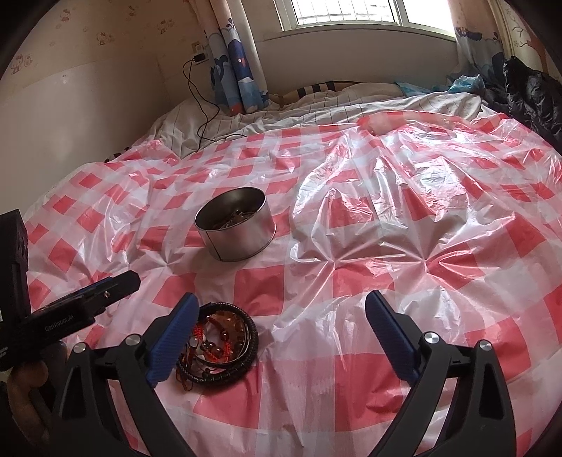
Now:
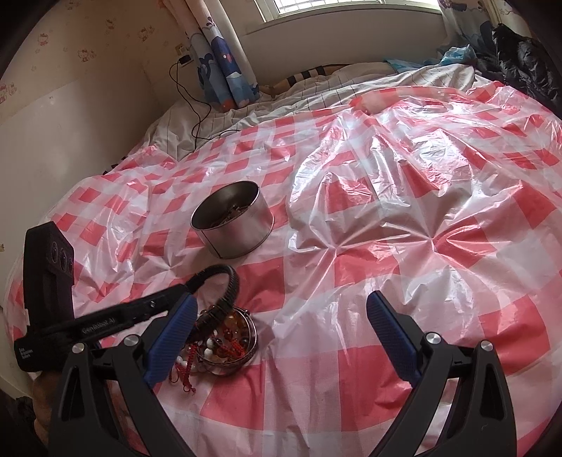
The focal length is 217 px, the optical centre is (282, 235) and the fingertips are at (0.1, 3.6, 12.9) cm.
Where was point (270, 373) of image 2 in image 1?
[268, 374]
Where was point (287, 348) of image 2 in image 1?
[285, 352]
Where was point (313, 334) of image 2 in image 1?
[311, 339]
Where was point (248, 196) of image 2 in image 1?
[253, 202]
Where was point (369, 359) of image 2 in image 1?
[363, 365]
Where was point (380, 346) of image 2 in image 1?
[373, 353]
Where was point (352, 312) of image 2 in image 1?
[348, 322]
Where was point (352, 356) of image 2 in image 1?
[348, 361]
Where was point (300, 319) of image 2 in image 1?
[299, 324]
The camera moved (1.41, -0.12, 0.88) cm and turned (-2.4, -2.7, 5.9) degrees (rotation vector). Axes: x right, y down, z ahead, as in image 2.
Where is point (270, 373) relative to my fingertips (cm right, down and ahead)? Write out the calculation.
Match in image 1: (268, 374)
Lens distortion: large, but it has little effect on this depth
Without the rotation = (268, 374) rotated by (2.4, 2.7, -5.9) degrees = (292, 362)
Shift in x = 292 - 270 = 22 px
Pixels from centre = 292 - 282 = 10 px
Depth = (focal length × move right - pixels from centre × move ahead) / shift = (217 × 1.41 - 10 × 0.88) / 22 = (305.97 - 8.8) / 22 = 297.17 / 22 = 13.5 cm
Right of the camera ≈ -0.8 cm
Down from the camera ≈ 10.0 cm
From the fingertips = (right, down, depth) - fingertips = (-0.8, 10.0, 13.5) - (0.1, 3.6, 12.9) = (-0.9, 6.4, 0.6) cm
Between the fingers? no
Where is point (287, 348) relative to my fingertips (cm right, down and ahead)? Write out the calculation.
Match in image 1: (285, 352)
Lens distortion: too large to triangulate
Depth ≈ 13.6 cm
Right of the camera ≈ 0.4 cm
Down from the camera ≈ 7.8 cm
From the fingertips = (right, down, depth) - fingertips = (0.4, 7.8, 13.6) - (0.1, 3.6, 12.9) = (0.3, 4.2, 0.7) cm
Between the fingers? no
